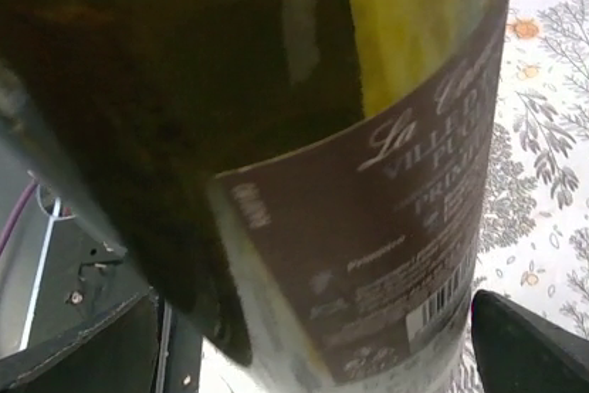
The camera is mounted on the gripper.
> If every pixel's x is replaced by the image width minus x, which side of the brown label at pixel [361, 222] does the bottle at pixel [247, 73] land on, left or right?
right
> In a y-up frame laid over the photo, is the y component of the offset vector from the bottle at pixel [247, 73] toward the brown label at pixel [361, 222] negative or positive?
negative
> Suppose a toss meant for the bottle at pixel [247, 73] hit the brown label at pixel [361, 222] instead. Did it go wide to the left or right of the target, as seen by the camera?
right
